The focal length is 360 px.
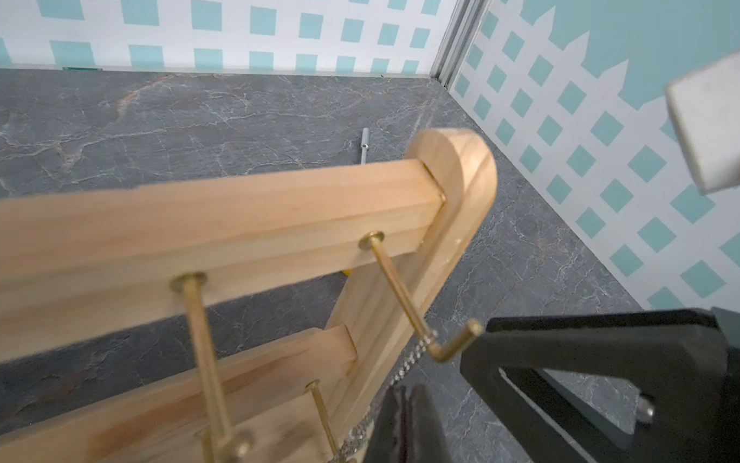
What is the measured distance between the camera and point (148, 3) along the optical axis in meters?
0.38

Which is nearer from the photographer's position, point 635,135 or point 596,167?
point 635,135

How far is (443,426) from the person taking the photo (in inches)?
9.67

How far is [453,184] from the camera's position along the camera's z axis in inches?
3.53

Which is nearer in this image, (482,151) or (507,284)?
(482,151)

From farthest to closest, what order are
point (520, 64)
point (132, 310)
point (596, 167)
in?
point (520, 64) → point (596, 167) → point (132, 310)

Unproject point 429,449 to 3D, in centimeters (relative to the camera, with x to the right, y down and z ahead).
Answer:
(1.2, 4.0, 7.4)

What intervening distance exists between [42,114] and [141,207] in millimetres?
337

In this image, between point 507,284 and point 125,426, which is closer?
point 125,426

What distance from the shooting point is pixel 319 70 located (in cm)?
52.0

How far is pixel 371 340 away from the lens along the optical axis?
14.5 cm

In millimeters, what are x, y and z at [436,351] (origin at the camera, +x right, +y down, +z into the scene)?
(14, 22, 74)

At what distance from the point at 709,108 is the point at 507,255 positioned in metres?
0.29

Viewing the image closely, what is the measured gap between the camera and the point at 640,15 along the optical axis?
36.1 cm

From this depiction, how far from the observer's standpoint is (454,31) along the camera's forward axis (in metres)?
0.56

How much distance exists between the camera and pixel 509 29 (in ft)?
1.66

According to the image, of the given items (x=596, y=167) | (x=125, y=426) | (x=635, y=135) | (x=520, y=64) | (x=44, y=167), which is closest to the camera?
(x=125, y=426)

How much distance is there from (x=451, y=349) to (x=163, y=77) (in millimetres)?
418

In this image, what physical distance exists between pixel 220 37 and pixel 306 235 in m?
0.44

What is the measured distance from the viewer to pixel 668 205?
14.87 inches

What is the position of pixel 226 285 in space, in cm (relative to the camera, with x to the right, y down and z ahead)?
(-2.8, 1.0, 7.7)

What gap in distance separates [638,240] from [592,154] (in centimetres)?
11.3

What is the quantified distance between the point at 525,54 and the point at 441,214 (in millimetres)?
506
